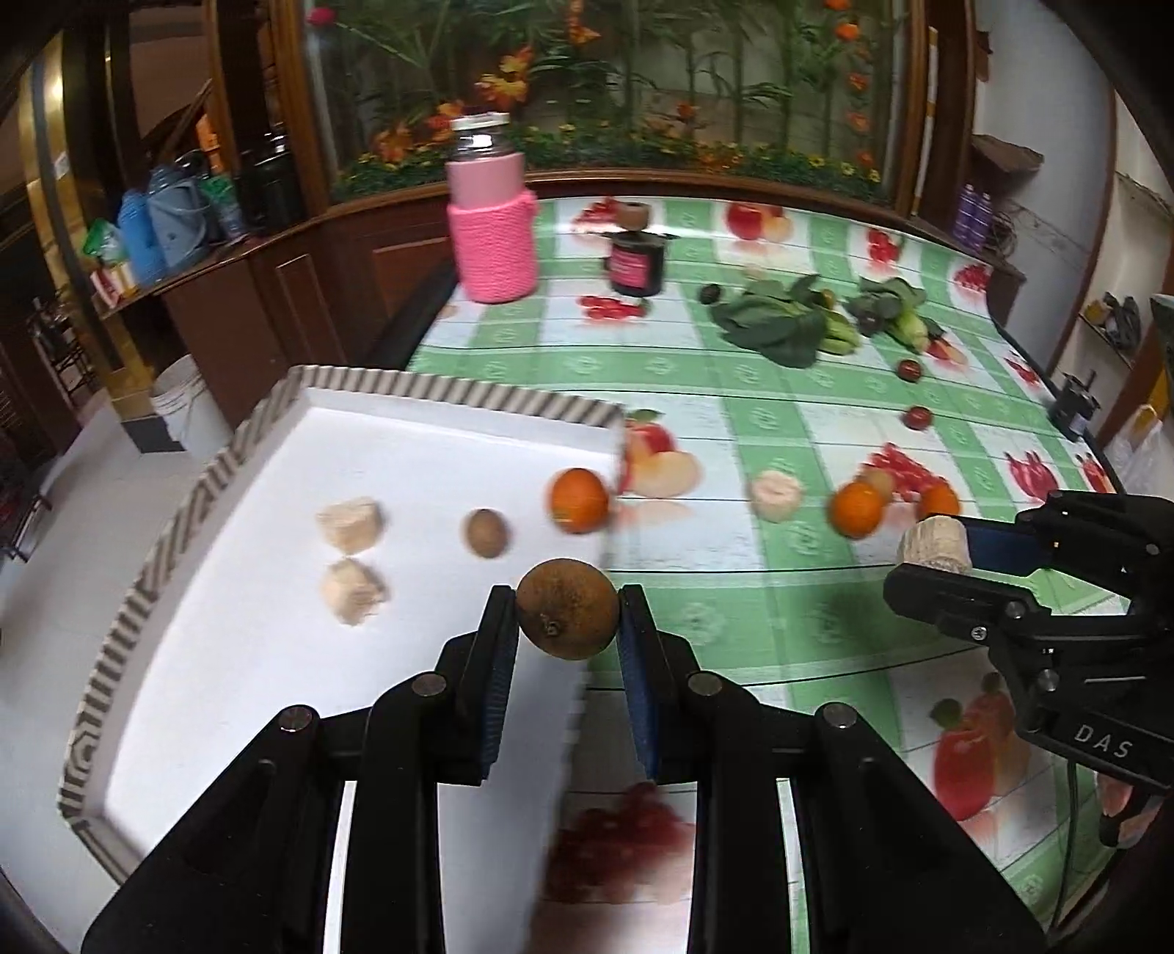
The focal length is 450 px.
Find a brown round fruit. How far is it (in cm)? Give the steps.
Location: (569, 607)
Edge pixels: (517, 609), (618, 609)
Apparent size = 618 - 517 = 101 px
Actual size ≈ 2.5 cm
Depth = focal length * actual size / apparent size = 450 * 2.5 / 101 = 11.1 cm
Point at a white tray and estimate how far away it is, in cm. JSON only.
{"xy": [226, 634], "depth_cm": 17.2}
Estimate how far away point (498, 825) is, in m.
0.133
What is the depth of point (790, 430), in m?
0.278
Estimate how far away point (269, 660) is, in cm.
16.9
